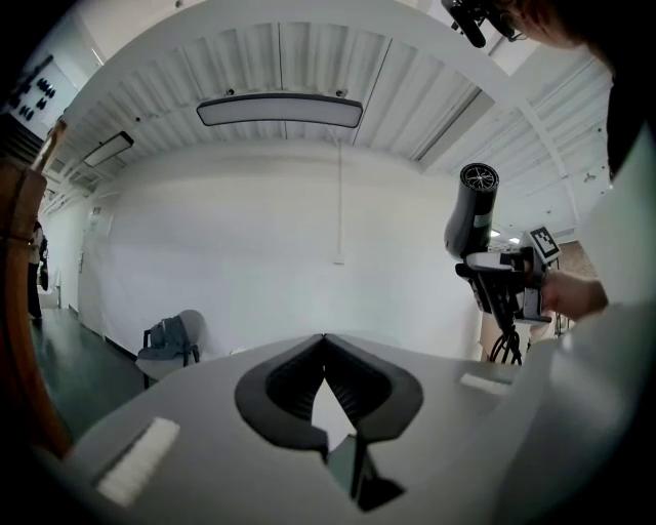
Let me know the depth of the point at <424, 308>. Report lengths in centimeters. Tell me briefly.
Answer:
Approximately 130 cm.
Give me the direct distance from the point at <415, 144> to the point at <216, 311>. Report lengths in centimeters. Tell me briefly.
Answer:
I get 255 cm.
How far into the scene is the point at <198, 261>, counting from the camera in centimeters? Tell me briefly.
Answer:
Roughly 111 cm from the viewpoint.
